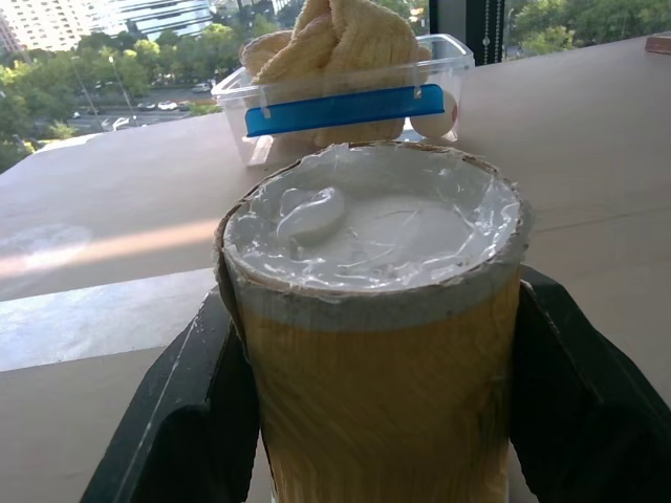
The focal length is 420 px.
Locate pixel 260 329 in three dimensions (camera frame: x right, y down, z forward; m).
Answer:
(-0.012, 0.012, 0.063)

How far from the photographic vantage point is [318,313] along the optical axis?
56 millimetres

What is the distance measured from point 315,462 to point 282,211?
4.5 centimetres

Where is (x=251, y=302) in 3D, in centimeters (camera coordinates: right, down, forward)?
(-1.3, 0.7, 6.2)

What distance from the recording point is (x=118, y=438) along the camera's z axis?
0.189ft

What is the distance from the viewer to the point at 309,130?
1.082ft

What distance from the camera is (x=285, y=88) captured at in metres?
0.315

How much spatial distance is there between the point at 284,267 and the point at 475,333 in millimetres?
30

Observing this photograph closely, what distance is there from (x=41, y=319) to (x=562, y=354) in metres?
0.258

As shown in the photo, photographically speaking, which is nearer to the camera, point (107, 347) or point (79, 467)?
point (79, 467)

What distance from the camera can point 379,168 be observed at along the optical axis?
8.6cm

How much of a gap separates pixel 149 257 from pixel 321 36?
20.7 centimetres

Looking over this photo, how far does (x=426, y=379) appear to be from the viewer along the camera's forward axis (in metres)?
0.060

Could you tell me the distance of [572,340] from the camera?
0.204 ft

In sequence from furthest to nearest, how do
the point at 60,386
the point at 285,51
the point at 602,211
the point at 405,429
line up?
the point at 285,51 → the point at 602,211 → the point at 60,386 → the point at 405,429

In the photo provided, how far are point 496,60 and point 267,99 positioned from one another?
622 mm

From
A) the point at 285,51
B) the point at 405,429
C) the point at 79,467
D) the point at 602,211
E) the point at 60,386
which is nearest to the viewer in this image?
the point at 405,429

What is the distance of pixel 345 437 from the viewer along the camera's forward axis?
0.064 metres

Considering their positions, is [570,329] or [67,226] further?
[67,226]

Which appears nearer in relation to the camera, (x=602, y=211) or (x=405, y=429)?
(x=405, y=429)

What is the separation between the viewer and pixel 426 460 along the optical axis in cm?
6.6

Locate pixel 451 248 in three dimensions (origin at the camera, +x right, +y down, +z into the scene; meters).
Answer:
(0.018, -0.001, 0.065)

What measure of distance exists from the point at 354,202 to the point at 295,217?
13mm
